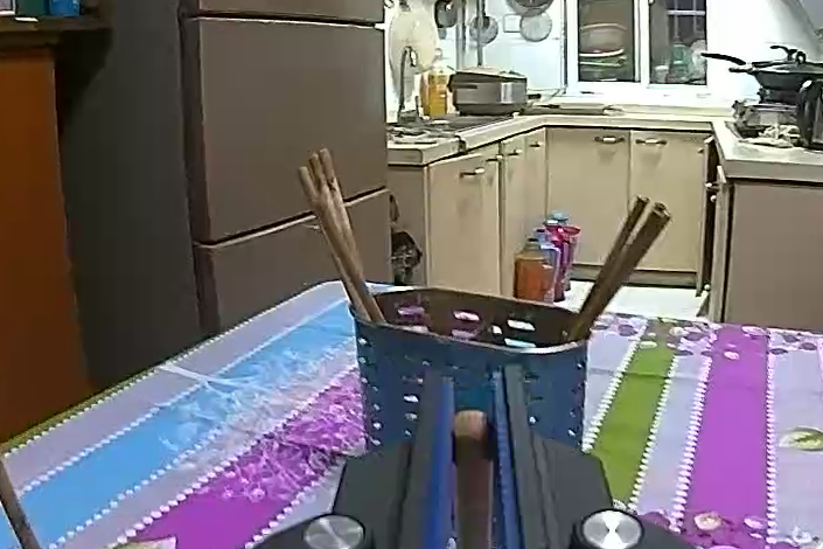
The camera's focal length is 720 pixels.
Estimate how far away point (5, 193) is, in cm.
92.7
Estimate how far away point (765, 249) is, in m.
1.709
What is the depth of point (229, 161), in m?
1.078
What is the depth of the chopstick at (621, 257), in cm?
40.2
